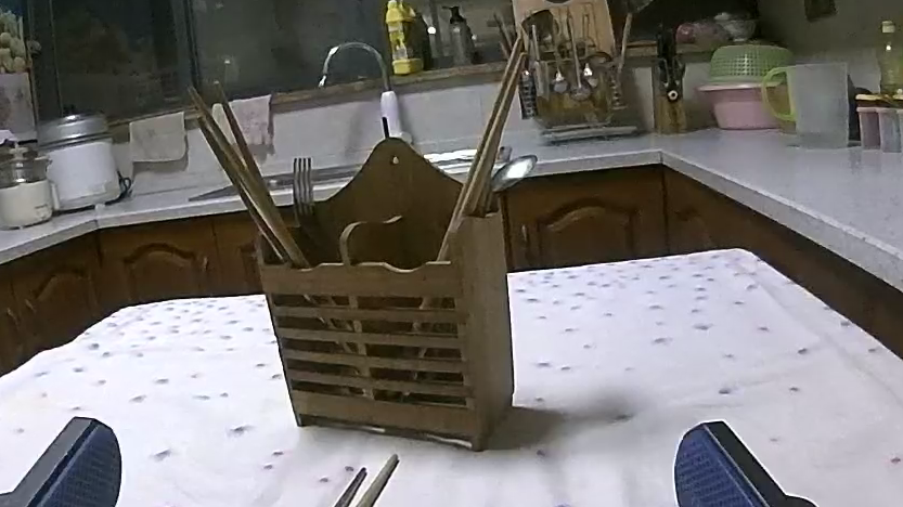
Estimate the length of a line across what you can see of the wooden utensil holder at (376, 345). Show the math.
Physical size ~ 15.2 cm
Edges: (283, 368), (509, 326)
Size in pixels = sqrt((509 - 283)**2 + (368 - 326)**2) = 230 px
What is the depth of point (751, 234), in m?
0.80
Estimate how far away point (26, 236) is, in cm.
145.5
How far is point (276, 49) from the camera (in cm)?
220.6
